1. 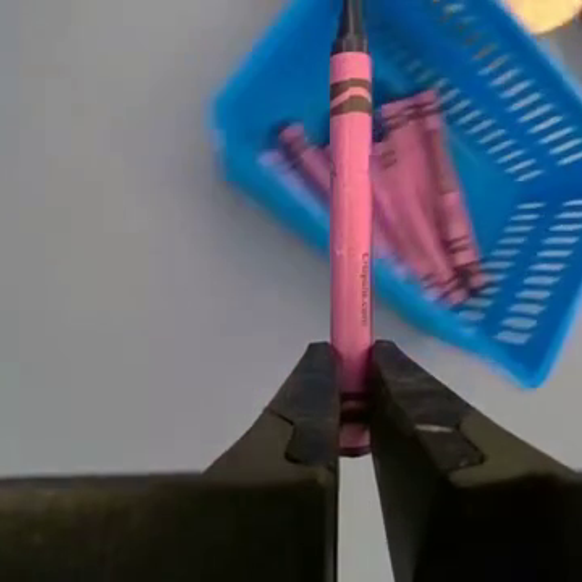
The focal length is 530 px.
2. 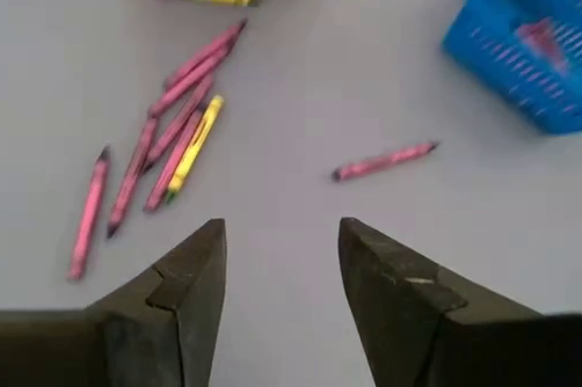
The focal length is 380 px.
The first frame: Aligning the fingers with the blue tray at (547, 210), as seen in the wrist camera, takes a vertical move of 5 millimeters up.
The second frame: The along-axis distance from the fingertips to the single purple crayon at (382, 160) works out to 179 millimeters.
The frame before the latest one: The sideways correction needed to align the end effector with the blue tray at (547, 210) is 101 millimeters to the right.
